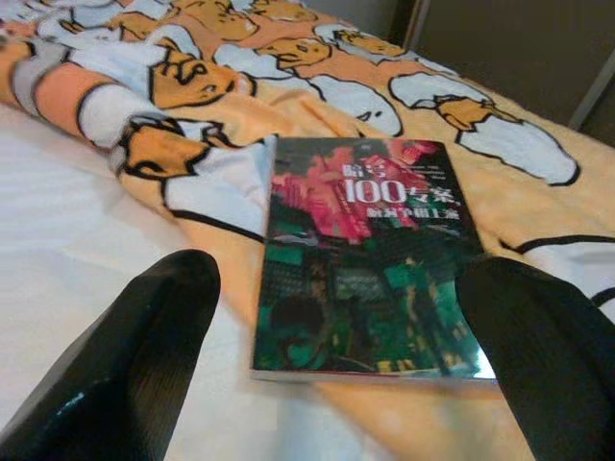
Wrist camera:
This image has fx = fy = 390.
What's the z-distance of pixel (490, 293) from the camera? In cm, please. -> 8.8 cm
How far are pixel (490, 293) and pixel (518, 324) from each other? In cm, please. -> 1.1 cm
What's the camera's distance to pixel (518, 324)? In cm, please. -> 7.7 cm
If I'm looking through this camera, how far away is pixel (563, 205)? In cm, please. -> 29.5 cm
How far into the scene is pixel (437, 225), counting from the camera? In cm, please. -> 26.3 cm
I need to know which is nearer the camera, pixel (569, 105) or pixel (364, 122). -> pixel (364, 122)
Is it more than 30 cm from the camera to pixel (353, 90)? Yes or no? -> yes
